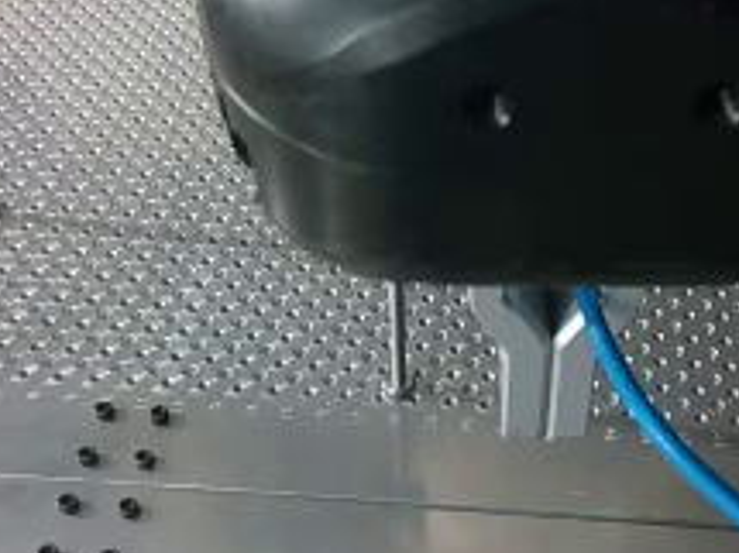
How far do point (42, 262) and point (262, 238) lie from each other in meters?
0.135

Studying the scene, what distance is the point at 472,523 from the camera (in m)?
0.523

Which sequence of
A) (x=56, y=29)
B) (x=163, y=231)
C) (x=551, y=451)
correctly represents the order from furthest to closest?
(x=56, y=29) → (x=163, y=231) → (x=551, y=451)

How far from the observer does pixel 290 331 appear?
625 mm

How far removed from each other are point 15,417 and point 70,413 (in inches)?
1.13

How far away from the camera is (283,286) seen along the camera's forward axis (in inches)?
25.67

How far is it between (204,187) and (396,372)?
0.728ft

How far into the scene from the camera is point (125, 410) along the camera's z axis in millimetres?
586

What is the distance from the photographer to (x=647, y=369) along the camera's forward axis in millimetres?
593

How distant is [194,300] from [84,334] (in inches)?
2.59

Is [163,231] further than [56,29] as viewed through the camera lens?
No

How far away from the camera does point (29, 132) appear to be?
773mm

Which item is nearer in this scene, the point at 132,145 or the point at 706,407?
the point at 706,407

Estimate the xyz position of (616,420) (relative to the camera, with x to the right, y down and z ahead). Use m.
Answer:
(0.137, 0.080, 0.567)

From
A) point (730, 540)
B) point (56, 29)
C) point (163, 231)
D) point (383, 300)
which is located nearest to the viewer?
point (730, 540)

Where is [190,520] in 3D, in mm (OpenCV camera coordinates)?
(-90, 124, 533)

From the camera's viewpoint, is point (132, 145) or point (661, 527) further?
point (132, 145)

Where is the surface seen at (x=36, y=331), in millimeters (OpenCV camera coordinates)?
(-194, 33, 632)

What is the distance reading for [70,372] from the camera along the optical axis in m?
0.607

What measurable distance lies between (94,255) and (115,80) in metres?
0.194

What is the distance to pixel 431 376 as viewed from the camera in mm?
595

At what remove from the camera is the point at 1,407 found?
0.591 metres

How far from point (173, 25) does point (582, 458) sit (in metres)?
0.512
